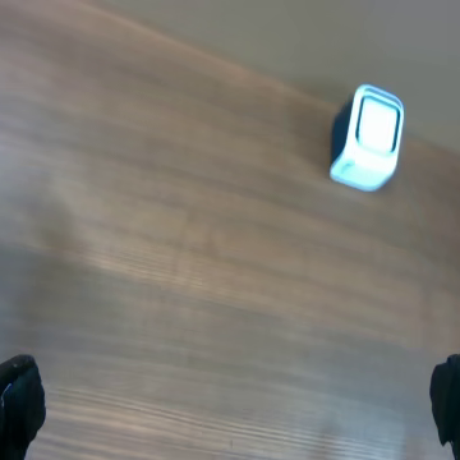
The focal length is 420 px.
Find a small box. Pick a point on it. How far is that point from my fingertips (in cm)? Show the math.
Where the fingertips would meet: at (239, 377), depth: about 9.5 cm
Small box: at (366, 133), depth: about 59.5 cm
Forward = object depth - fingertip depth = 59.5 - 9.5 = 50.0 cm
Right of the fingertips: about 17.7 cm
Down from the fingertips: about -17.3 cm
Straight-line distance = sqrt(forward^2 + right^2 + down^2) = sqrt(50.0^2 + 17.7^2 + (-17.3)^2) = 55.8 cm
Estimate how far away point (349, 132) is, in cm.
59.1
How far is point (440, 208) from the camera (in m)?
0.700
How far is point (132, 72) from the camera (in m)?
0.573
